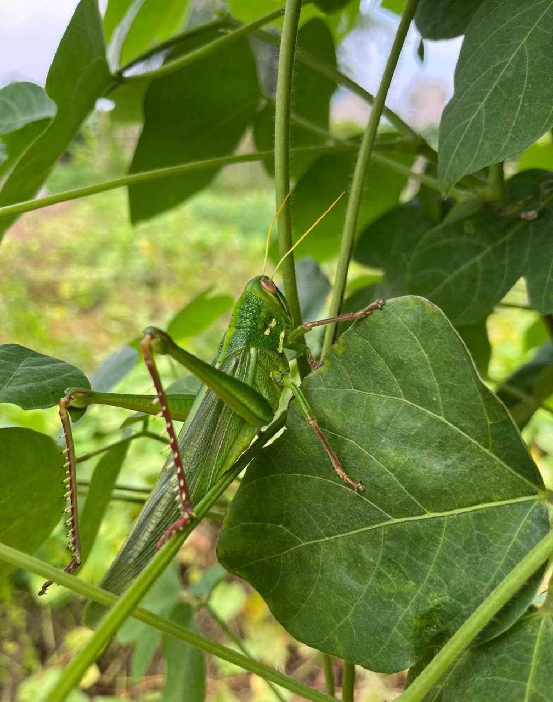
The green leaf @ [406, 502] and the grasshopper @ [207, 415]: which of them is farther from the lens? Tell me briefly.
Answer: The grasshopper is further.
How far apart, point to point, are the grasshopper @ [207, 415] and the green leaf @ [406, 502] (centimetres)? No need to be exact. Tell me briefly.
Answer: About 4 centimeters.
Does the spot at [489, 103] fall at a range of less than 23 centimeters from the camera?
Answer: yes
